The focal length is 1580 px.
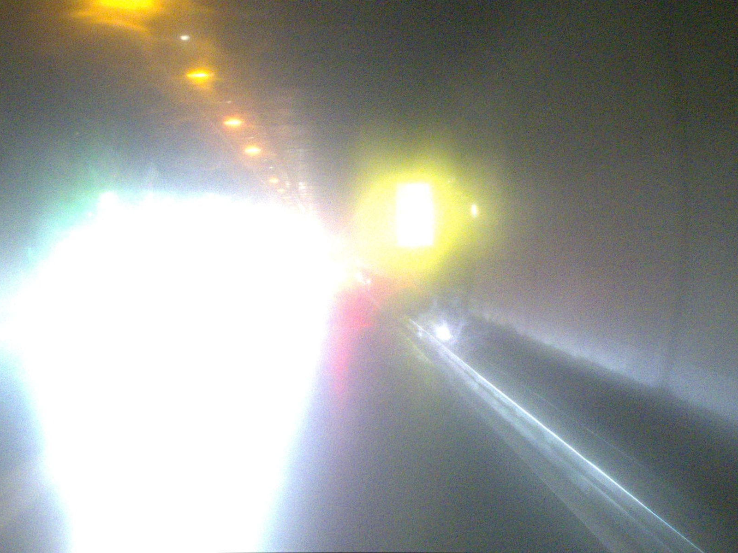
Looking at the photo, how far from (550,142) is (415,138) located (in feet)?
20.6

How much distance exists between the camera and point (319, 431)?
73955 mm

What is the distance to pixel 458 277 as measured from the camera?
74.2 m

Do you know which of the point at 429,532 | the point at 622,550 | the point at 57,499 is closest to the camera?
the point at 622,550

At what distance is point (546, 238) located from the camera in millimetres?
73898

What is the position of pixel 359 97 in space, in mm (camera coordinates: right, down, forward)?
(-443, -8339, 73953)

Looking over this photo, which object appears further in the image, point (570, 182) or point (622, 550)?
point (570, 182)

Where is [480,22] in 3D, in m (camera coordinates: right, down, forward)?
(5.19, -11.73, 73.38)

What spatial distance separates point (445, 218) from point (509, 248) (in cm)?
330

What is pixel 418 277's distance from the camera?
244 feet

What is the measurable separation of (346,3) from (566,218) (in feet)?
46.8

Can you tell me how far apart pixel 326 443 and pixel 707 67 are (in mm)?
61428

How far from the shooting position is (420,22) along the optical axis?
73409 mm

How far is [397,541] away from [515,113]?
67.5ft

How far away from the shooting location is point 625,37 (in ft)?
55.0

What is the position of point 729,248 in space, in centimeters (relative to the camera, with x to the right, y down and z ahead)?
(297, -23, 1305)

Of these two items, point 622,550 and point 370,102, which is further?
point 370,102

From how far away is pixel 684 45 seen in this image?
1421cm

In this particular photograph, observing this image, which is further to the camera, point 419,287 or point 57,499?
point 419,287

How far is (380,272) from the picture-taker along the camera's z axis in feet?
244

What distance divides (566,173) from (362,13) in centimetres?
1202

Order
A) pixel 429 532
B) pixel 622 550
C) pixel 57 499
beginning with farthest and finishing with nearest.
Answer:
pixel 429 532 > pixel 57 499 > pixel 622 550

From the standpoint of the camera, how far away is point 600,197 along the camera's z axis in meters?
73.5
